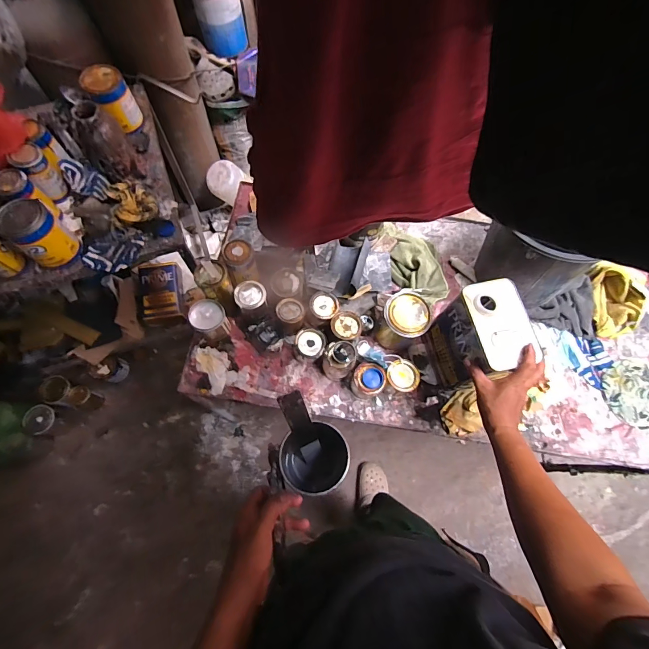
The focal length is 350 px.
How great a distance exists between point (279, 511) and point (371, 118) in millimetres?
426

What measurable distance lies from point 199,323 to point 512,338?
631mm

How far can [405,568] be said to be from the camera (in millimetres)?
357

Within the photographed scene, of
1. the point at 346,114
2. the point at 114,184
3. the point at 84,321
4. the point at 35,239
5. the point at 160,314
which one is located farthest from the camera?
the point at 160,314

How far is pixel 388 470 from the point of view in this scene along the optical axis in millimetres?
1392

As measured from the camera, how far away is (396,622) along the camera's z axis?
12.45 inches

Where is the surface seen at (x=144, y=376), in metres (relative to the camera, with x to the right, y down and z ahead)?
(-0.804, 0.233, 1.545)

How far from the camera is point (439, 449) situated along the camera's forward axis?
4.561 feet

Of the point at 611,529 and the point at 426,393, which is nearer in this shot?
the point at 426,393

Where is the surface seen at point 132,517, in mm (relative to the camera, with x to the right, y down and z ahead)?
(-762, 767, 1375)

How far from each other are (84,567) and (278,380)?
1157 millimetres

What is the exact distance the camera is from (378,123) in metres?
0.26

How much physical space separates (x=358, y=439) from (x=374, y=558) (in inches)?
42.89

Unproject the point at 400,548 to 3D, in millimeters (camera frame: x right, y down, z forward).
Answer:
(87, 256, 396)

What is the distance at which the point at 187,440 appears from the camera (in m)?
1.47

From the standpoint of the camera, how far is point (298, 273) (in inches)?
32.88

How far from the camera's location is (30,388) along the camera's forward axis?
4.621ft

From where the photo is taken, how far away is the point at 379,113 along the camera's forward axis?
25.5 centimetres

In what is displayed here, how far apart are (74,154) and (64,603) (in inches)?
58.80

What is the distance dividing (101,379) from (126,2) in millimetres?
1286

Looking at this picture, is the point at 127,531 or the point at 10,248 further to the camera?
the point at 127,531

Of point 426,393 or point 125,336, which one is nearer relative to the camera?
point 426,393

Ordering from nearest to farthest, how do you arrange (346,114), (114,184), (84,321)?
(346,114) → (114,184) → (84,321)
